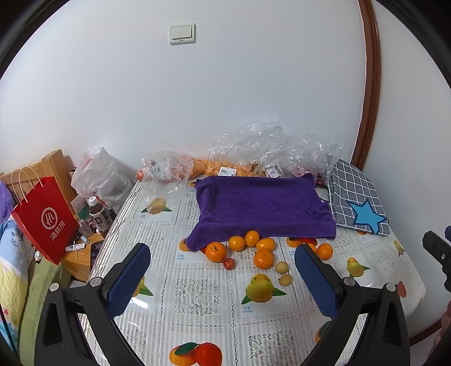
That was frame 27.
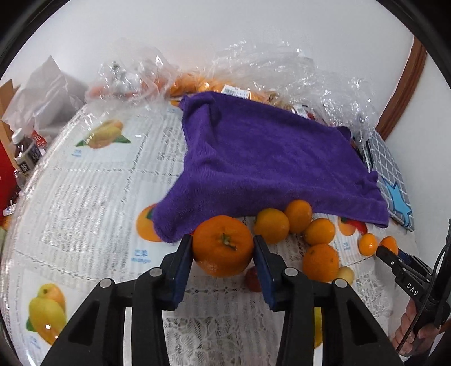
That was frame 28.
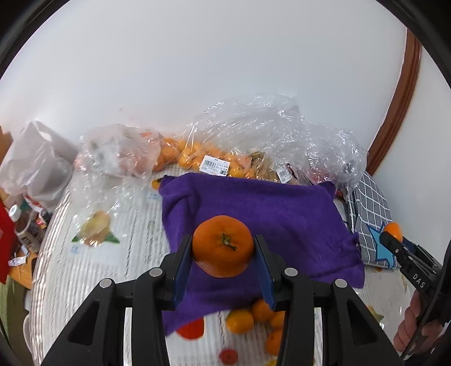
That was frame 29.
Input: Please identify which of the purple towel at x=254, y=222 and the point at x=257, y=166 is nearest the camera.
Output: the purple towel at x=254, y=222
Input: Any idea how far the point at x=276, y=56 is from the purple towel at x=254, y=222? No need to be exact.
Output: I'd say 0.38 metres.
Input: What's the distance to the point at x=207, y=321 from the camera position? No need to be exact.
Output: Close to 0.18 metres.
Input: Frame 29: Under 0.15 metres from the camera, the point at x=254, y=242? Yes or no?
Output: yes
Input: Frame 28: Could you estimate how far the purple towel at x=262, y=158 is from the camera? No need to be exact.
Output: That's 0.24 metres.
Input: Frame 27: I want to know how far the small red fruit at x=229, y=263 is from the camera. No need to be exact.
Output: 0.32 metres, roughly.
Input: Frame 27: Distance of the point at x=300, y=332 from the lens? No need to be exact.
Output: I'd say 0.21 metres.
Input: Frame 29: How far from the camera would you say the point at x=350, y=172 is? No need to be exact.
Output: It's 0.35 metres away.
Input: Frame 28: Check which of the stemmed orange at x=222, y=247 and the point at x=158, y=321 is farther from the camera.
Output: The more distant is the stemmed orange at x=222, y=247.
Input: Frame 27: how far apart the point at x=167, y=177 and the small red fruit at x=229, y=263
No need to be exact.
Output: Approximately 0.33 metres.
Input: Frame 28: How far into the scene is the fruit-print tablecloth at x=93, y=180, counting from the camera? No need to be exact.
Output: Looks like 0.16 metres.
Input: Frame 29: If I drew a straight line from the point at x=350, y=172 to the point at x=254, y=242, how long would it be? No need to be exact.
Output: About 0.39 metres.
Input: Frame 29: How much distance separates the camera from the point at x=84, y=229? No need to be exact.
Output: I'd estimate 0.21 metres.
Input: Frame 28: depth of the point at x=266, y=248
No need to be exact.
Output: Roughly 0.09 metres from the viewpoint.
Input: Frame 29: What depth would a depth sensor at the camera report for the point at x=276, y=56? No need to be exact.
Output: I'd estimate 0.29 metres.
